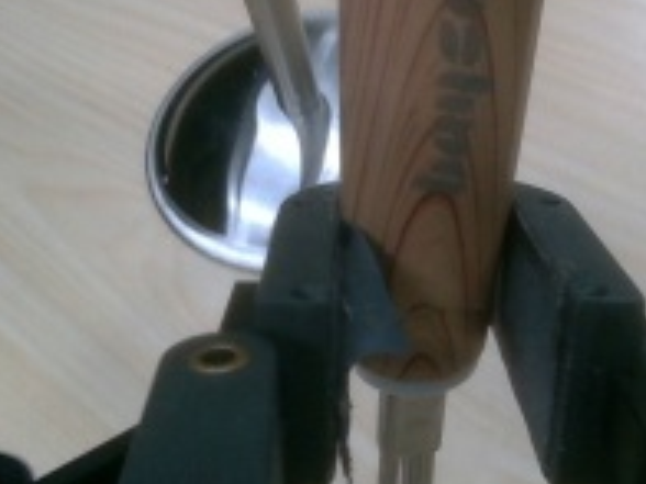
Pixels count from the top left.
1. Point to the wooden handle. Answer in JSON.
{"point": [446, 31]}
